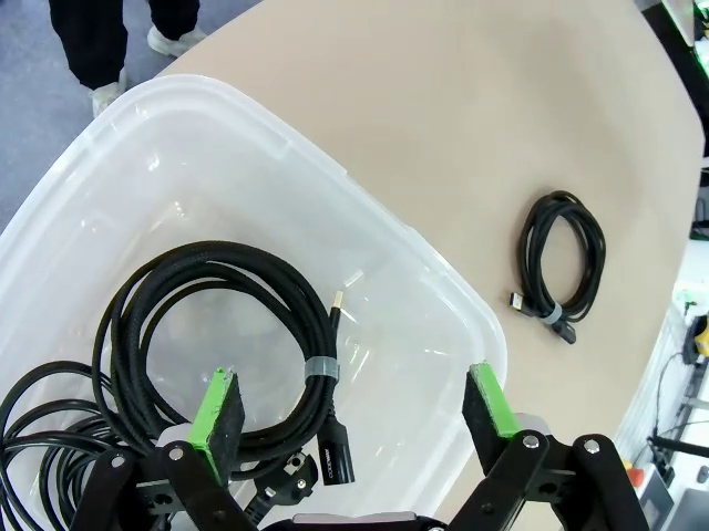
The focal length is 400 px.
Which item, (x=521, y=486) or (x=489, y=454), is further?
(x=489, y=454)

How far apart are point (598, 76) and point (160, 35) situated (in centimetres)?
108.4

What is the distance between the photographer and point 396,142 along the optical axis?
0.294 m

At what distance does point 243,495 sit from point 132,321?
0.473ft

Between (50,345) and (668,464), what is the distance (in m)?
1.185

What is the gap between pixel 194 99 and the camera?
130 millimetres

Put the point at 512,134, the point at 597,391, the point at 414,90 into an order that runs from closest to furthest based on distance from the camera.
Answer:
1. the point at 414,90
2. the point at 512,134
3. the point at 597,391

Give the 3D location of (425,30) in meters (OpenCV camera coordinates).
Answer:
(0.065, -0.217, 0.309)

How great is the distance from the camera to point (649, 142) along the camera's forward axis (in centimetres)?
46.2

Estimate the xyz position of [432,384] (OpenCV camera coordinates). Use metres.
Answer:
(0.062, 0.086, 0.301)

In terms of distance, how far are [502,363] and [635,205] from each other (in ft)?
1.348

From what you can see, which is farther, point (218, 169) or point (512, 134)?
point (512, 134)

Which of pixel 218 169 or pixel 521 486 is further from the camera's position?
pixel 218 169

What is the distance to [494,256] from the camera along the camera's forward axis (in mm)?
327

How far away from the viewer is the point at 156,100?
0.408 ft

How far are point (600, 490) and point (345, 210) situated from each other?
5.13 inches

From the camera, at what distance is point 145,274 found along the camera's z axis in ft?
0.575

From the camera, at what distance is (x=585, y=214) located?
0.349 metres

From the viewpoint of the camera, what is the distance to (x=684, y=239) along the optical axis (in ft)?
1.633

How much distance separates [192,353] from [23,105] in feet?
4.065

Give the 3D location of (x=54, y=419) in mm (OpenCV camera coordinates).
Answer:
(-173, 85, 177)

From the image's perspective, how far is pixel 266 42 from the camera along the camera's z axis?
0.844 ft

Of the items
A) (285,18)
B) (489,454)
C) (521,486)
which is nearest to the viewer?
(521,486)
